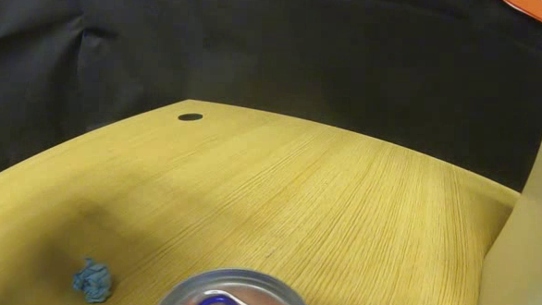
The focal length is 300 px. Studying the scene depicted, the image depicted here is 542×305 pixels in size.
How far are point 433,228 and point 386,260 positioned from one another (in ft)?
0.313

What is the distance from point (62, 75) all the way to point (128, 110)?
0.653 ft

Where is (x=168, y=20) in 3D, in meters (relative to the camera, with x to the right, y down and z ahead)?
(-0.193, -0.330, 0.545)

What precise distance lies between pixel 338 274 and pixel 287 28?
0.469 m

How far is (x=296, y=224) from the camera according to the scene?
27.8 cm

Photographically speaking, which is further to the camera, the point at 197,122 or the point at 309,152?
the point at 197,122

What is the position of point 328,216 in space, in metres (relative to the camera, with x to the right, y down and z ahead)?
(0.060, 0.072, 0.294)

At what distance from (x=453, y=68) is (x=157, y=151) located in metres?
0.484

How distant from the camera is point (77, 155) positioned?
401 mm

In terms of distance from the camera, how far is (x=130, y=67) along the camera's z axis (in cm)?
59.2

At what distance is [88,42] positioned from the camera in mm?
564

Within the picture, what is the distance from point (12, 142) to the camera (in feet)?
1.993

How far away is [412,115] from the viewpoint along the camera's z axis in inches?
18.68

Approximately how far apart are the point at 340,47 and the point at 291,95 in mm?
149

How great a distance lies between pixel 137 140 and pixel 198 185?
19.2 centimetres

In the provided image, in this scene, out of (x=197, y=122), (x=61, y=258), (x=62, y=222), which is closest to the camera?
(x=61, y=258)

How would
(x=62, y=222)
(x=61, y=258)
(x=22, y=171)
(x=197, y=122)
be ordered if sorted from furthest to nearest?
1. (x=197, y=122)
2. (x=22, y=171)
3. (x=62, y=222)
4. (x=61, y=258)

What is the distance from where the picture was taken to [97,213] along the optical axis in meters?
0.268

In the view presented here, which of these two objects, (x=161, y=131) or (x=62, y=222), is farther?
(x=161, y=131)

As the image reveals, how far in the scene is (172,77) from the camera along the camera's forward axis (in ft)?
1.972

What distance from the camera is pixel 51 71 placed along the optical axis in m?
0.543

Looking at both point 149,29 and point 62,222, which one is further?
point 149,29

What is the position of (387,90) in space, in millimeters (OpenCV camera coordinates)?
(197, -132, 477)
